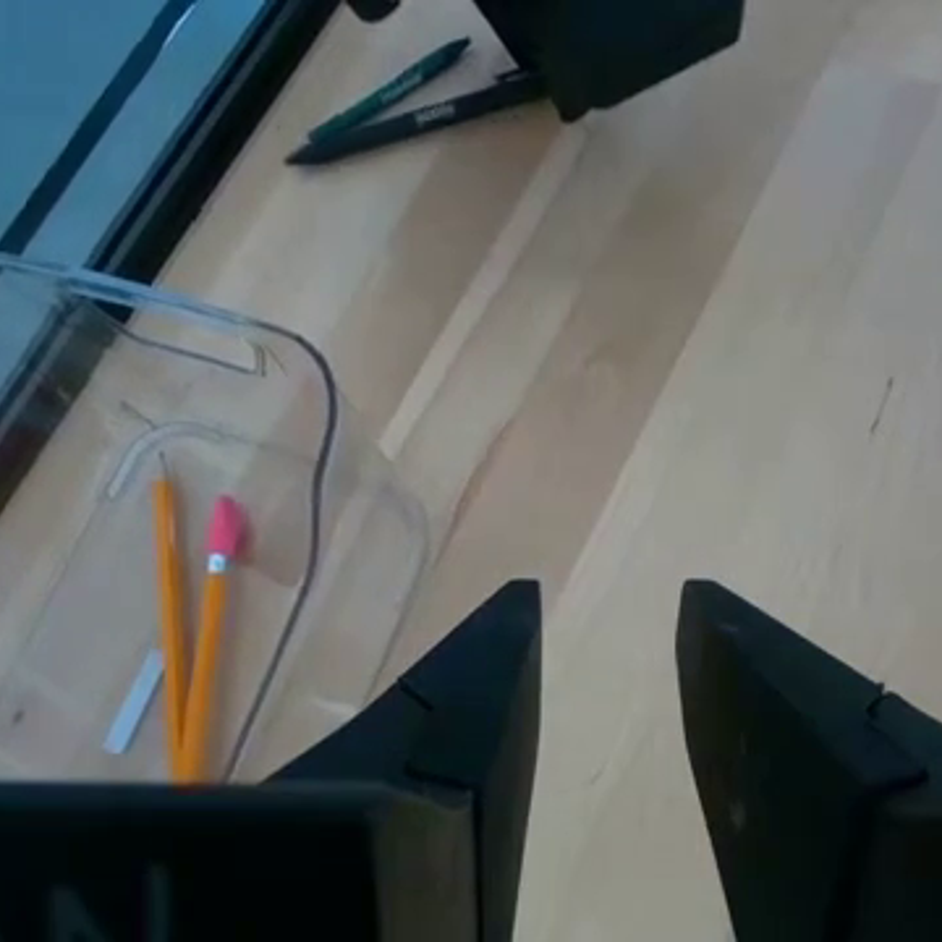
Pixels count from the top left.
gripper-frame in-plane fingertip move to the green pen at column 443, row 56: 5 cm left, 11 cm up.
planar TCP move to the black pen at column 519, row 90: 2 cm left, 9 cm up.
